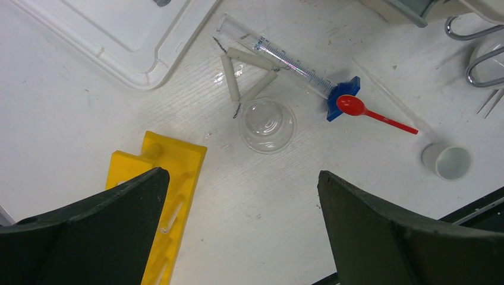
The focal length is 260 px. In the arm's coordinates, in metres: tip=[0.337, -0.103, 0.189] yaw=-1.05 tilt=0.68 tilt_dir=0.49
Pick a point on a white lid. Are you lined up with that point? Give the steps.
White lid: at (132, 35)
Going straight down, the gripper lands at: (244, 129)
Offset right in the image ≈ -0.130 m
Offset up in the image ≈ 0.111 m
Image right, in the arm's axes = (cos(yaw), sin(yaw)) = (cos(-1.05), sin(-1.05)) = (0.498, -0.867)
Image up, in the arm's axes = (-sin(yaw), cos(yaw)) = (0.867, 0.498)
Move = offset right × image right + offset up × image up = -0.130 × (0.498, -0.867) + 0.111 × (0.867, 0.498) = (0.031, 0.168) m
Target = tip + move = (0.337, -0.103) + (0.031, 0.168) = (0.368, 0.065) m
Distance to move = √(0.031² + 0.168²) = 0.171 m
Lined up (within 0.02 m)? 0.171 ≥ 0.02, so no
